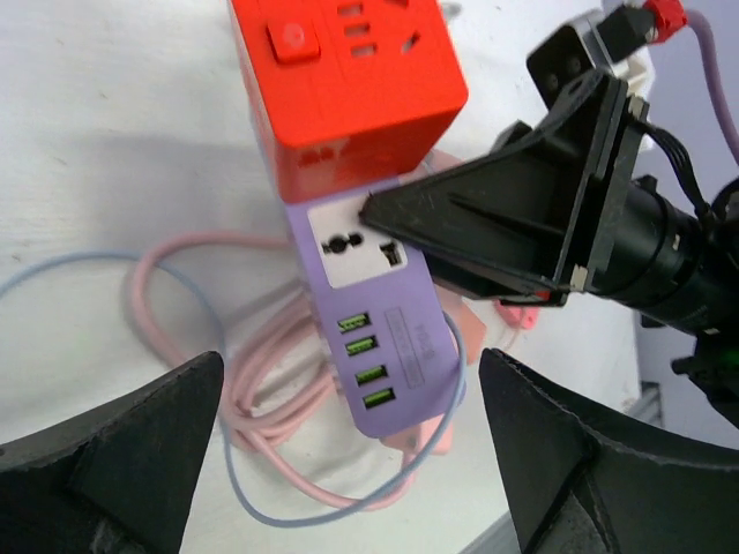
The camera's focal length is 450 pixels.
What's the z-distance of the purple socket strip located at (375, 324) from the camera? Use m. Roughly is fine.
roughly 0.18 m

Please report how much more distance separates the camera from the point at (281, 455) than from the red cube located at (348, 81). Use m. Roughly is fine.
roughly 0.16 m

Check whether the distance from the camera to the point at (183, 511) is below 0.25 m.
yes

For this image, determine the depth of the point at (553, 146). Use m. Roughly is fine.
roughly 0.19 m

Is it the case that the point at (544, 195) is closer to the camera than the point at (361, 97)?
no

